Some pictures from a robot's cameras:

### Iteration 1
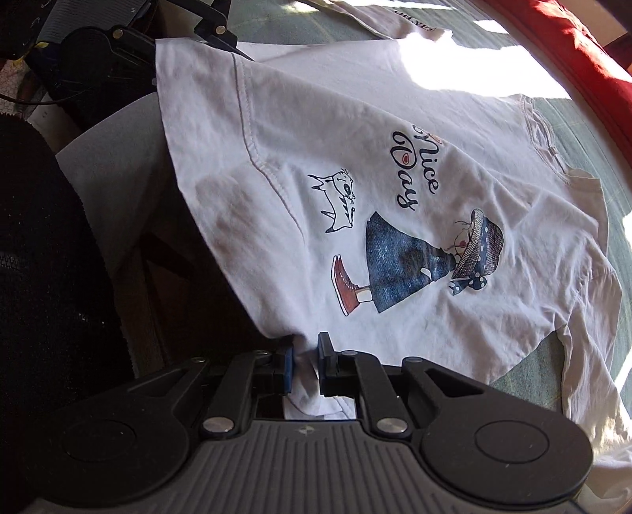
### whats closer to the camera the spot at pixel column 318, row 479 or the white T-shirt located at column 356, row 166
the spot at pixel column 318, row 479

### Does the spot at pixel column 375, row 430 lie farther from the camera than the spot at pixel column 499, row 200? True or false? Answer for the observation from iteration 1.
false

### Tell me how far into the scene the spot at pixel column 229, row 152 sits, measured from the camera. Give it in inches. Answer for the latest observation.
6.1 inches


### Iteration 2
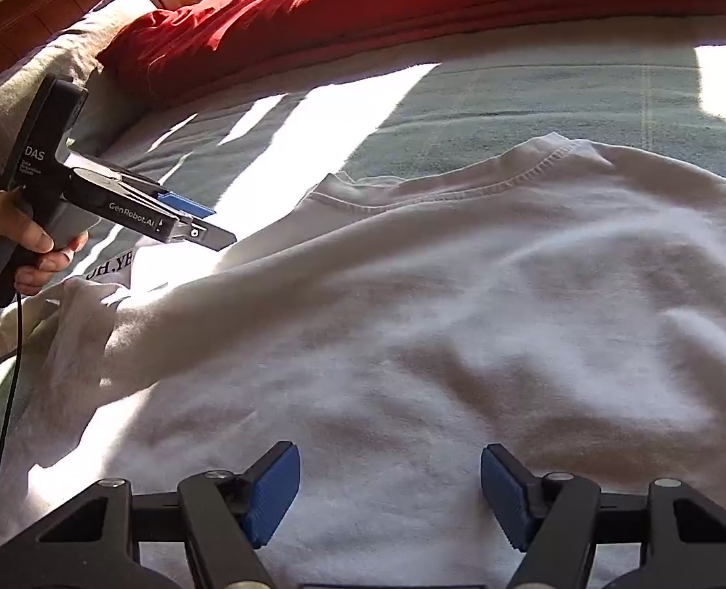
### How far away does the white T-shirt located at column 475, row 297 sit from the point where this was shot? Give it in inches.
8.5 inches

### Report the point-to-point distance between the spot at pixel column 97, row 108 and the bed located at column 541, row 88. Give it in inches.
43.1 inches

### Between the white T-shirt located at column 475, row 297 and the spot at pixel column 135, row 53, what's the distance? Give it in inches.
46.3 inches

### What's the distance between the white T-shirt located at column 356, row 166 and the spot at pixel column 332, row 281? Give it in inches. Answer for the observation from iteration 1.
3.6 inches

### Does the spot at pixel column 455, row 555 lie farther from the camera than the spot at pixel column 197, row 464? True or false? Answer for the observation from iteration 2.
false

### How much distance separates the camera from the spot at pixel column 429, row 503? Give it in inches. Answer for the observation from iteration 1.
1.3 inches

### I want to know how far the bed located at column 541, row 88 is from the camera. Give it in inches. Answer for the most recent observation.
14.3 inches

